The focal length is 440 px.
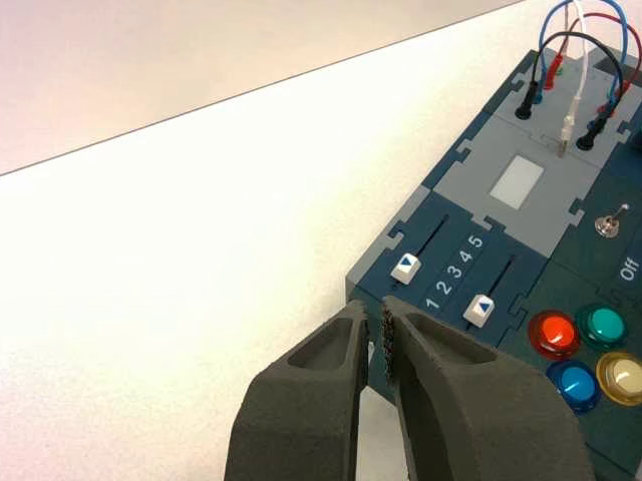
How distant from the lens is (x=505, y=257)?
322mm

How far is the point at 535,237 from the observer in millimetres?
327

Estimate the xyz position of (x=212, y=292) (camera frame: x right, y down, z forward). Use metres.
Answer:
(-0.103, 0.050, 0.423)

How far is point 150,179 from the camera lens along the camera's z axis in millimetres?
480

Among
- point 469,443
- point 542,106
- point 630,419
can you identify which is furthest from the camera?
point 542,106

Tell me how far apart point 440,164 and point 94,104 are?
1.188 ft

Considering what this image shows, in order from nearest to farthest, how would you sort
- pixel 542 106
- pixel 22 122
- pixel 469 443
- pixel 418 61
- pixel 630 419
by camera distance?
pixel 469 443
pixel 630 419
pixel 542 106
pixel 22 122
pixel 418 61

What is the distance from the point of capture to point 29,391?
0.39m

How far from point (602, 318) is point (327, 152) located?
309 millimetres

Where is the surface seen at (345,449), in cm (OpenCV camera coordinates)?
(0.4, 3.4, 7.0)

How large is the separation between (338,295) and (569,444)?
0.34 meters

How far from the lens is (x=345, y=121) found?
1.636 feet

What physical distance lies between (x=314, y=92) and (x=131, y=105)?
0.20m

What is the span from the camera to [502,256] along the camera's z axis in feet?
1.06

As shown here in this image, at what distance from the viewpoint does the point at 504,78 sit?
517 millimetres

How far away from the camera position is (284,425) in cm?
7.1

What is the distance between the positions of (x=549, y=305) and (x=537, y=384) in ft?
0.84

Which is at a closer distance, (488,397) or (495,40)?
(488,397)

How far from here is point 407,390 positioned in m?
0.12

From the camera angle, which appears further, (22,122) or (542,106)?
(22,122)

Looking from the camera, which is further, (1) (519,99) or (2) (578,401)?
(1) (519,99)

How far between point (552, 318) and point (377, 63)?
1.255 ft

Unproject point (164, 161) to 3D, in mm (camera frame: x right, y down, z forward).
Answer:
(-173, -87, 490)
